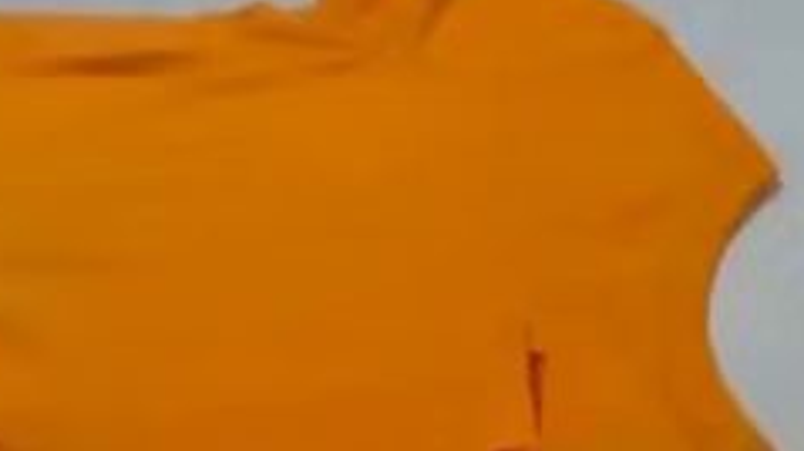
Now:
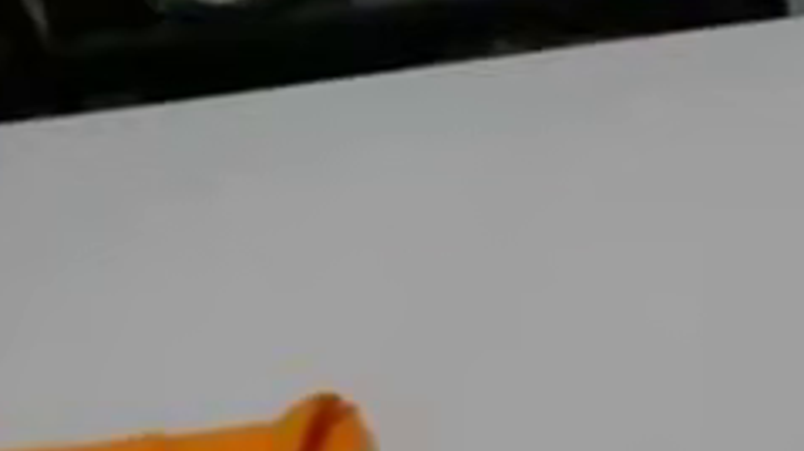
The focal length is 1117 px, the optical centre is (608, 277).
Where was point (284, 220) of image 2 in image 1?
out of view
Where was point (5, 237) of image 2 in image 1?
out of view
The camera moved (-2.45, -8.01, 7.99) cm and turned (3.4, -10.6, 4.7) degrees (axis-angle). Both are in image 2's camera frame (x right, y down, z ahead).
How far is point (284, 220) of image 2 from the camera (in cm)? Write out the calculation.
Same point in image 1: out of view, so can't triangulate
Estimated depth ≈ 59.6 cm
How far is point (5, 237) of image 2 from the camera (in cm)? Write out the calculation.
Same point in image 1: out of view, so can't triangulate
Estimated depth ≈ 67.2 cm
